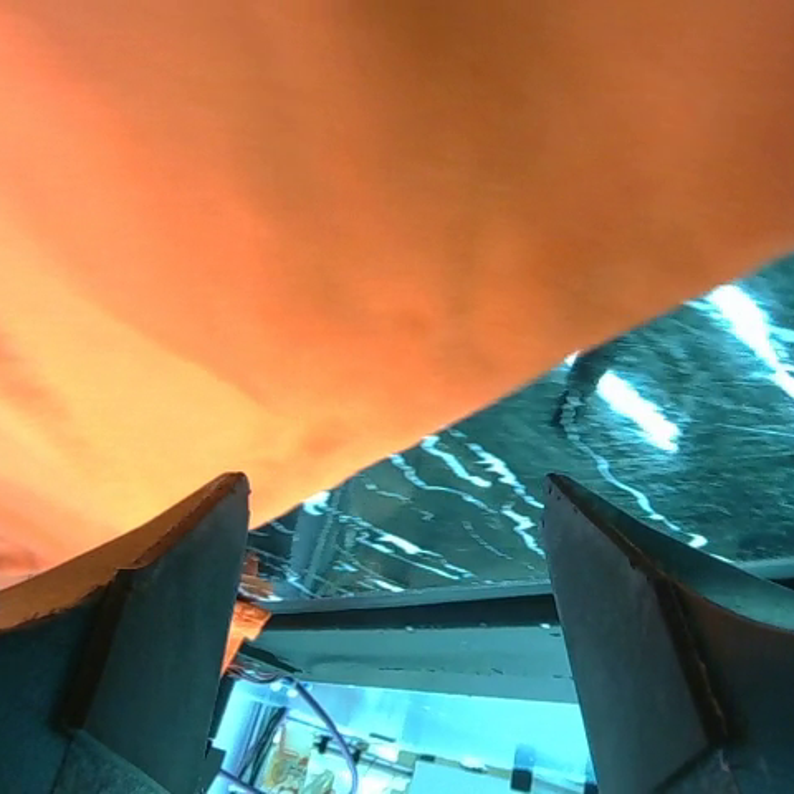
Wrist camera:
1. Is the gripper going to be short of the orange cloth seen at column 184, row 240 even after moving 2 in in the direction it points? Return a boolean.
False
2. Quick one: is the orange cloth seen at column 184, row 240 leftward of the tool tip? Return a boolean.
True
